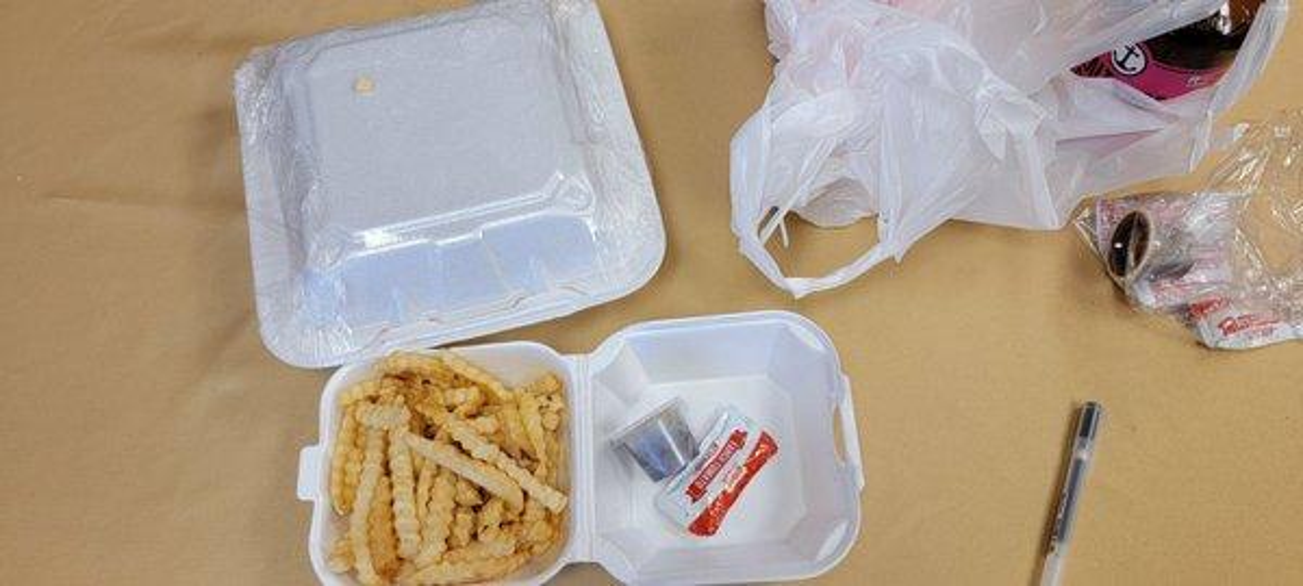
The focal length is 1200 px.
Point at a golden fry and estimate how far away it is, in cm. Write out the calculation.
Position in the image: (405, 495)
Endpoints: (405, 411), (411, 558)
Size in pixels = sqrt((411 - 405)**2 + (558 - 411)**2) = 147 px
Real size ~ 8.0 cm
Depth = focal length * real size / size in pixels = 1200 * 8.0 / 147 = 65.3 cm
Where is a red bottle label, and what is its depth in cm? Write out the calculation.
Position in the image: (1149, 72)
Endpoints: (1078, 66), (1217, 81)
Size in pixels = sqrt((1217 - 1078)**2 + (81 - 66)**2) = 140 px
Real size ~ 7.5 cm
Depth = focal length * real size / size in pixels = 1200 * 7.5 / 140 = 64.3 cm
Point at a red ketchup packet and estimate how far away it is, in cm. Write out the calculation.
Position in the image: (717, 474)
Endpoints: (676, 524), (754, 422)
Size in pixels = sqrt((754 - 676)**2 + (524 - 422)**2) = 128 px
Real size ~ 7.5 cm
Depth = focal length * real size / size in pixels = 1200 * 7.5 / 128 = 70.3 cm
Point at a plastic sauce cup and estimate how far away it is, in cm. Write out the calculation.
Position in the image: (659, 441)
Endpoints: (615, 443), (696, 439)
Size in pixels = sqrt((696 - 615)**2 + (443 - 439)**2) = 81 px
Real size ~ 4.8 cm
Depth = focal length * real size / size in pixels = 1200 * 4.8 / 81 = 71.1 cm
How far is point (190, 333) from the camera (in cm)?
77.8
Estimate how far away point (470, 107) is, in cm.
74.5
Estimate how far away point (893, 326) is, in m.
0.746
